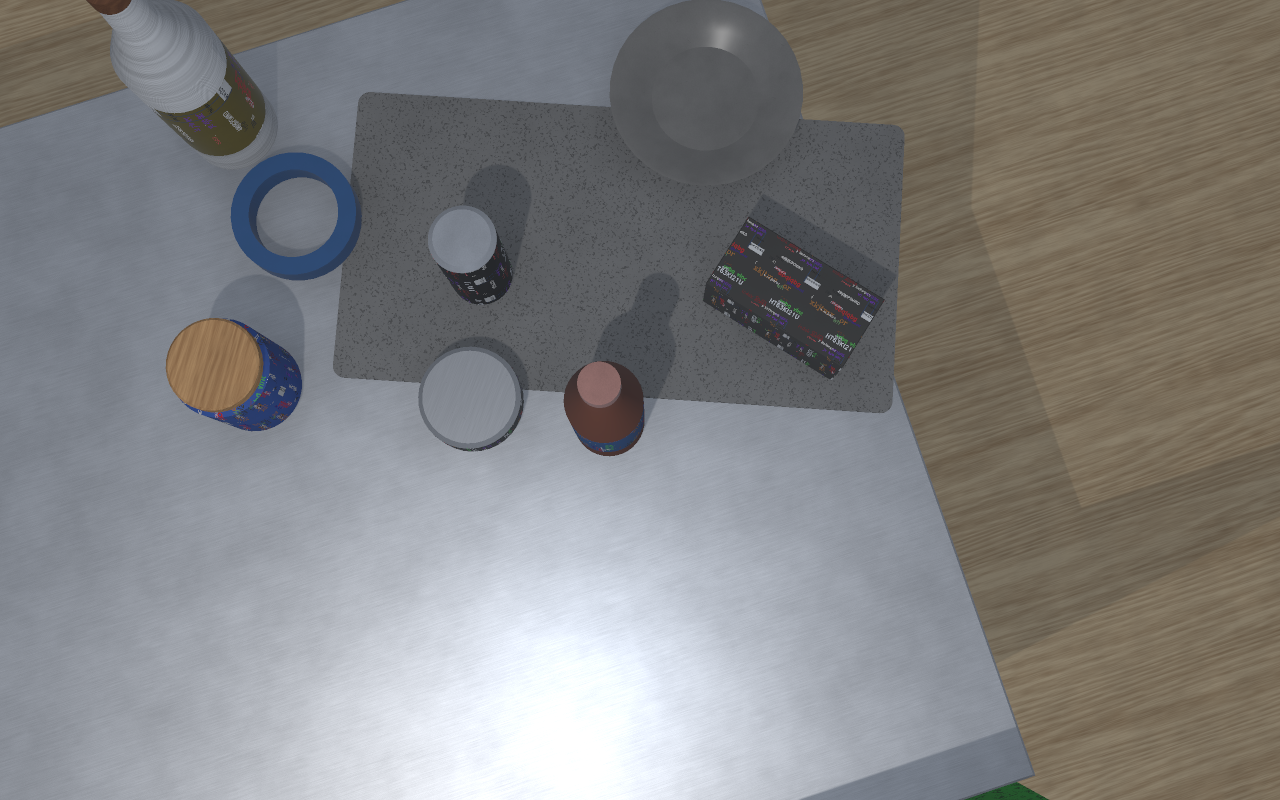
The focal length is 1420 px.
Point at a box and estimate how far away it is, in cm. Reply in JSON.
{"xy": [791, 298], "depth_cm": 113.3}
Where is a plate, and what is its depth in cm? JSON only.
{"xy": [706, 92], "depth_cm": 122.9}
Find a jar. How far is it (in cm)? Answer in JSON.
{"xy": [233, 374], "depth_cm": 107.8}
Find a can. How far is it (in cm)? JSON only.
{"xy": [471, 399], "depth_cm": 116.6}
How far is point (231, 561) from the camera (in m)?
1.19
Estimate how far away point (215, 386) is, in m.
1.08
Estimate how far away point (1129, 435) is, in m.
2.10
